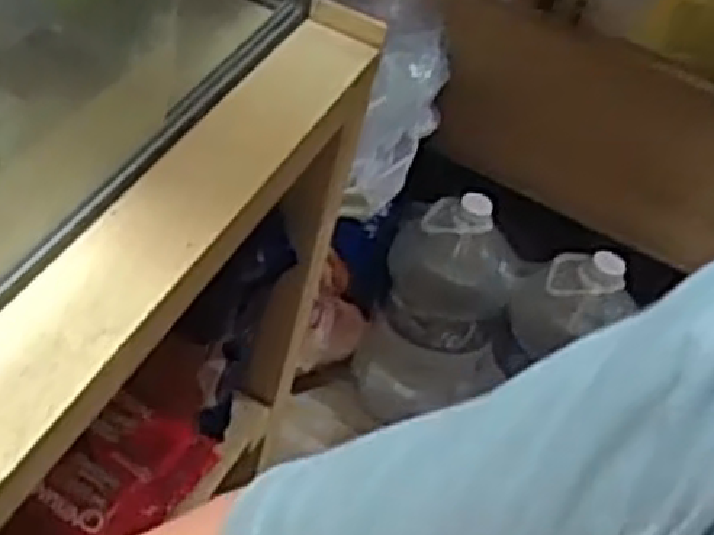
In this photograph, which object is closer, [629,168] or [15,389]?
[15,389]

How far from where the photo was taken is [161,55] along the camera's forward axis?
0.752 meters

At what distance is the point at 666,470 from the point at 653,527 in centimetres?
1.3

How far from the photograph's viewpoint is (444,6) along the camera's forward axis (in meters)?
1.469

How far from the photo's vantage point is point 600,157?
1504 millimetres

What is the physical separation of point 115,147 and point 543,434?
45.0 centimetres

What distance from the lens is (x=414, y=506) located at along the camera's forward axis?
0.330m

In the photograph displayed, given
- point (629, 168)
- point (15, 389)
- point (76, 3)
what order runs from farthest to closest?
point (629, 168) → point (76, 3) → point (15, 389)

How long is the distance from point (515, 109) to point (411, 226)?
0.202m

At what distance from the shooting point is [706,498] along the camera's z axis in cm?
26.1

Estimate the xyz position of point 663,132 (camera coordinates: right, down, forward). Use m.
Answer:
(0.376, -0.171, 1.485)

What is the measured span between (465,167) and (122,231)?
3.130ft

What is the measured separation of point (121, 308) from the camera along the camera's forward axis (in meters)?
0.590

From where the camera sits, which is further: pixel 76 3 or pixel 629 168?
pixel 629 168

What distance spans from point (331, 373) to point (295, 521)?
52.67 inches

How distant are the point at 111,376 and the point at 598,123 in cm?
104.1

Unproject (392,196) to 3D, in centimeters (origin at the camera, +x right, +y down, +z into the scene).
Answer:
(4.1, -8.9, 142.0)

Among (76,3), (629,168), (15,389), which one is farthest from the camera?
(629,168)

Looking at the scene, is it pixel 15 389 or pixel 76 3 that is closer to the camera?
pixel 15 389

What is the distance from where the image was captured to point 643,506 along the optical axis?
27.4cm

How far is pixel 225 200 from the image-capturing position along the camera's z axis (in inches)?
26.32

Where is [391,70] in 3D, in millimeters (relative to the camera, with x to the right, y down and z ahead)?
(39, -242, 1388)

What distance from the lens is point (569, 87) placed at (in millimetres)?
1491
